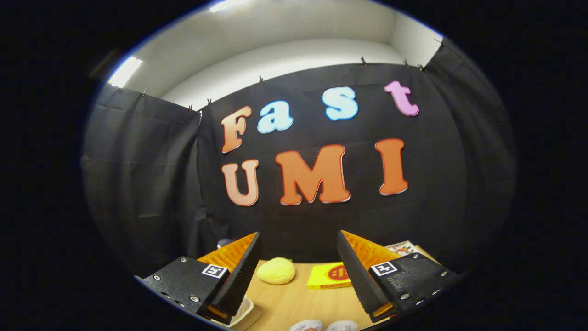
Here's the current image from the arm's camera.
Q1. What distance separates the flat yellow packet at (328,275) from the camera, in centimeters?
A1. 45 cm.

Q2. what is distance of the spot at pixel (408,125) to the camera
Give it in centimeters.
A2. 62 cm.

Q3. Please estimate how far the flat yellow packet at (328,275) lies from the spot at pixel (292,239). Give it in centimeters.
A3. 32 cm.

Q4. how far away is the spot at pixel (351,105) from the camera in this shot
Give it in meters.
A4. 0.71 m.

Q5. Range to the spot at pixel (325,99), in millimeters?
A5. 748 mm.

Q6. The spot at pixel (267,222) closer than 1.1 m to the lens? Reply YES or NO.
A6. YES.

